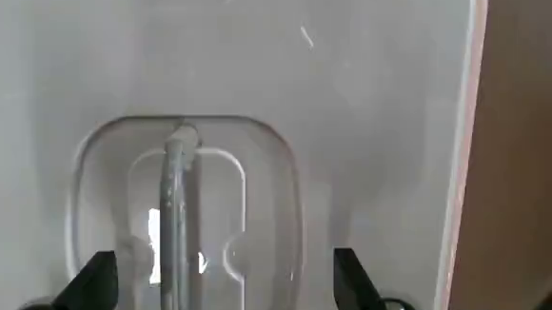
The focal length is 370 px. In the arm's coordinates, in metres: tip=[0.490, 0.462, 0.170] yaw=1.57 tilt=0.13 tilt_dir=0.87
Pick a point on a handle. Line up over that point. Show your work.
Handle: pixel (174, 245)
Where the gripper would land: (227, 239)
Error right in the image ≈ -0.023 m
Error up in the image ≈ 0.001 m
Image right, in the arm's axes = (cos(yaw), sin(yaw)) = (cos(1.57), sin(1.57)) = (0.001, 1.000)
Image up, in the arm's axes = (-sin(yaw), cos(yaw)) = (-1.000, 0.001)
Move = error right × image right + error up × image up = -0.023 × (0.001, 1.000) + 0.001 × (-1.000, 0.001) = (-0.001, -0.023) m
Target = tip + move = (0.490, 0.462) + (-0.001, -0.023) = (0.489, 0.439) m
Distance to move = √((-0.001)² + (-0.023)²) = 0.023 m
Lined up already (within 0.02 m)? 0.023 ≥ 0.02, so no
